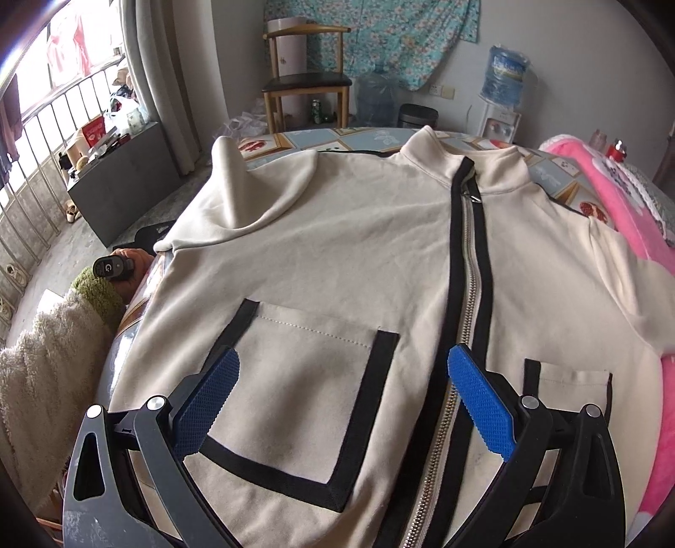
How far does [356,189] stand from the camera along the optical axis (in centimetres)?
28.1

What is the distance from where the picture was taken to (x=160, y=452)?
4.3cm

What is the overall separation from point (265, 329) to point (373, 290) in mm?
85

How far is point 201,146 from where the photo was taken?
132.3 centimetres

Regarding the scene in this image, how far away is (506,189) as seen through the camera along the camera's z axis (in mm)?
280

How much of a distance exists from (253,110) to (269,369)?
5.415 ft

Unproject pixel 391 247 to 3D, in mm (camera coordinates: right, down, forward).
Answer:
(41, -26, 226)

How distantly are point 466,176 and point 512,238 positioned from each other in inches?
4.14

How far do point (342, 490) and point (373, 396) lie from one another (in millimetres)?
62

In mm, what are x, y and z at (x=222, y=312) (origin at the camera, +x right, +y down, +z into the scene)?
(-92, 27, 177)

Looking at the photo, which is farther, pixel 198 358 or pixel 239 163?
pixel 239 163

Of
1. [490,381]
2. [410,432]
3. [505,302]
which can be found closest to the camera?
[490,381]

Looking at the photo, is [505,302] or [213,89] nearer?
[505,302]

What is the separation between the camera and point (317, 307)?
187mm

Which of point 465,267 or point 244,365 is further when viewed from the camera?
point 465,267

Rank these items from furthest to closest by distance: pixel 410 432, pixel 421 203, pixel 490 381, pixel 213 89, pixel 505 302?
pixel 213 89 > pixel 421 203 > pixel 505 302 > pixel 410 432 > pixel 490 381

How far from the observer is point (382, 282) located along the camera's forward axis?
20.3 centimetres

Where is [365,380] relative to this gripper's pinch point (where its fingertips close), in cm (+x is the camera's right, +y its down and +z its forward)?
(1.1, 2.8, 2.3)

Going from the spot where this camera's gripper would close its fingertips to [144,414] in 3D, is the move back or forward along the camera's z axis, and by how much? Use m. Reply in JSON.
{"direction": "back", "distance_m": 0.075}

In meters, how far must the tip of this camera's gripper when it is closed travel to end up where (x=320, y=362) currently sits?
0.04

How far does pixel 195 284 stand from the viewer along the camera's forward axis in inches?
7.44

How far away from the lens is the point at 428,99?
1.44 m

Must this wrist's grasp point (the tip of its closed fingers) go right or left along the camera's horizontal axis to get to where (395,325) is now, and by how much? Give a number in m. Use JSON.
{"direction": "right", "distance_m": 0.034}

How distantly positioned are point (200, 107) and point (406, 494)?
5.790ft

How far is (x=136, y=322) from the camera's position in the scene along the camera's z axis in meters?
0.17

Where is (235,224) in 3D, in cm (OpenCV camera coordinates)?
(-10.5, -5.0, 22.9)

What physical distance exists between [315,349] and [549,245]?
27.8 centimetres
